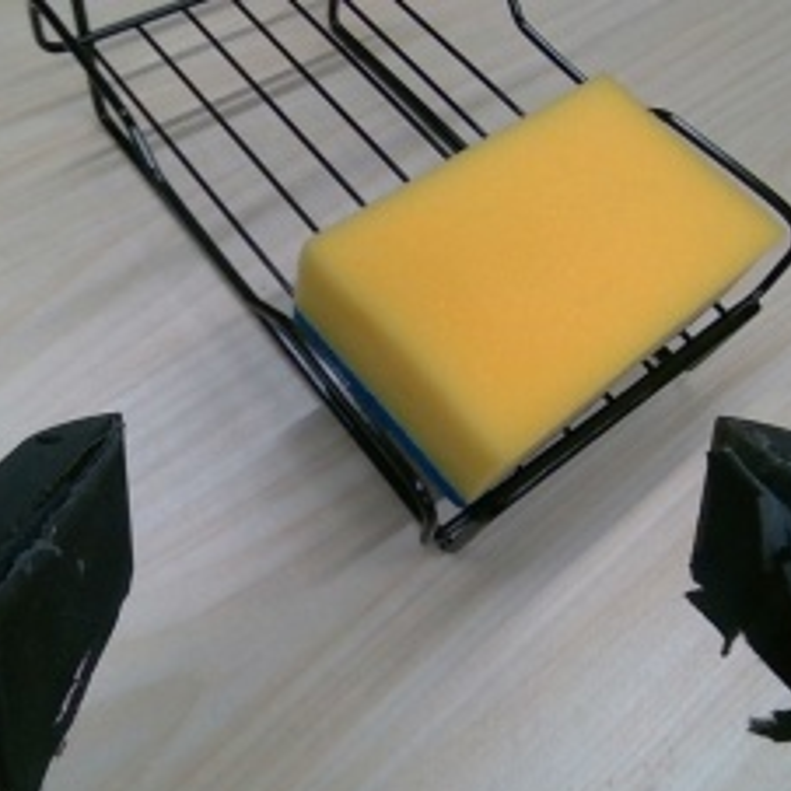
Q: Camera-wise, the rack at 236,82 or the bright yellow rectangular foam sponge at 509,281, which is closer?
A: The bright yellow rectangular foam sponge sits closer.
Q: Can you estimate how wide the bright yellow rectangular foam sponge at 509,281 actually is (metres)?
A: 0.067 metres
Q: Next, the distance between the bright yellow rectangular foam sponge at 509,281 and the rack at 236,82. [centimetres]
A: It's about 17.0 centimetres.
